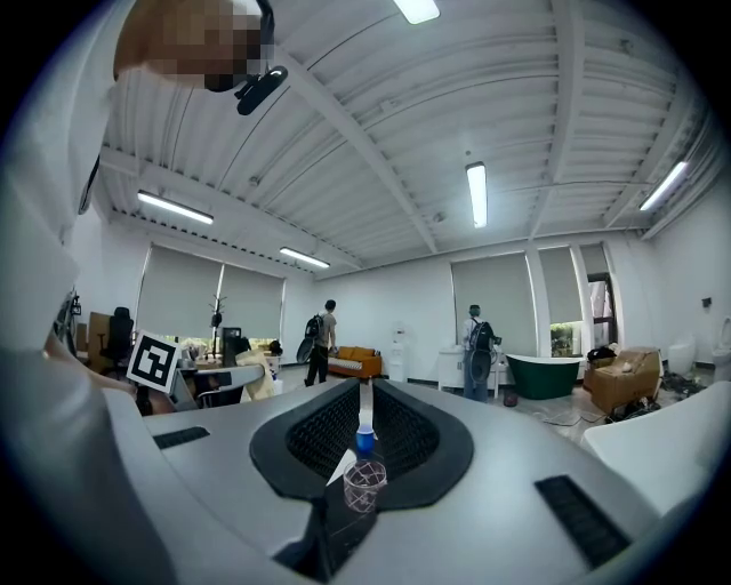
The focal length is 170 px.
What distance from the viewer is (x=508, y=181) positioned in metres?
1.578

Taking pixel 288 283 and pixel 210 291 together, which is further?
pixel 288 283

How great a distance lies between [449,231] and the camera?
2896 mm

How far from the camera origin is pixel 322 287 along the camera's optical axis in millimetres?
5232

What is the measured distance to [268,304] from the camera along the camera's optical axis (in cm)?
422.9

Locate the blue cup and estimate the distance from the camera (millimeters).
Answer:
(363,440), 440 millimeters

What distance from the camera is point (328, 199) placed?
85.44 inches

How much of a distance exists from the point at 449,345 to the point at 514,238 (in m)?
2.402

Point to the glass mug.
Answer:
(363,486)

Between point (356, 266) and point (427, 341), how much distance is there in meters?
2.365

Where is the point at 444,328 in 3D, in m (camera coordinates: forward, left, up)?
(3.233, -1.550, -0.704)

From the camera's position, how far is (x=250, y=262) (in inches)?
149.17

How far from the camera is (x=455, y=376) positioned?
2.465 meters

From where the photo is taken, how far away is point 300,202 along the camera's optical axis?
220.4 cm

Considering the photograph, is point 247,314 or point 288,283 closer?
point 247,314

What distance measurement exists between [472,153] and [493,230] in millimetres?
1864

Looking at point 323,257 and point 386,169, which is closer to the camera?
point 386,169

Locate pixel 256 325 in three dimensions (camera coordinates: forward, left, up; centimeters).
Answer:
(391.5, 282.5, -81.1)

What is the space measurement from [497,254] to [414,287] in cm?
187.5
